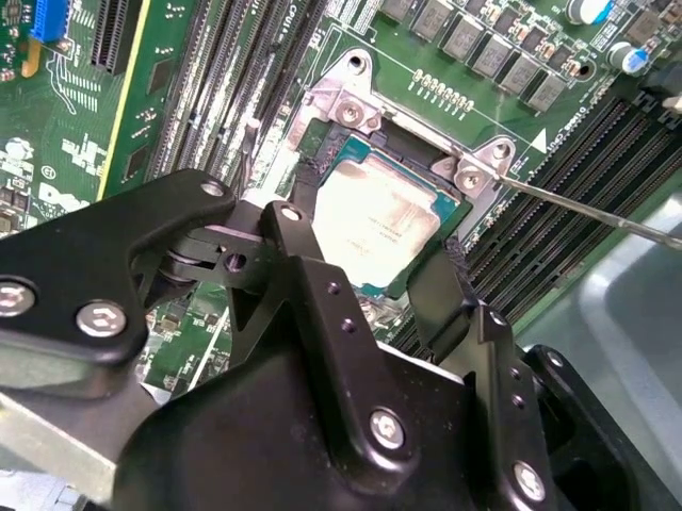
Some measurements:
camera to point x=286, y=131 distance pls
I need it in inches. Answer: 5.6 in.
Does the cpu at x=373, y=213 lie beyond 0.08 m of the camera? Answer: Yes.
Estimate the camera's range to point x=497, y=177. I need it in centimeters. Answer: 14.2 cm.
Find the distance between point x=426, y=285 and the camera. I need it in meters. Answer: 0.144 m.
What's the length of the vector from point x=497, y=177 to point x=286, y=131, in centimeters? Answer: 7.3 cm.
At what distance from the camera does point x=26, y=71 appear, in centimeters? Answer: 12.6 cm.
